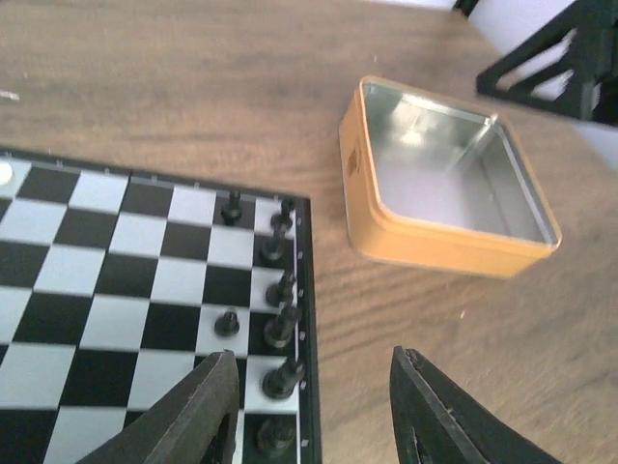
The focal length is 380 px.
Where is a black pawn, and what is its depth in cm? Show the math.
Position in the image: (226, 324)
Edge pixels: (226, 311), (226, 336)
Apparent span = 336 - 311 = 25 px
True span ≈ 1.6 cm
Depth = focal length · true span / apparent span = 380 · 1.6 / 25 = 24.3 cm
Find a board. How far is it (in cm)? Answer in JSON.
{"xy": [123, 261], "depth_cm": 24.6}
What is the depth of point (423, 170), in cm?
41.8
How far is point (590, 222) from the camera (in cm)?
46.4
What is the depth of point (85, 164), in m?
0.28
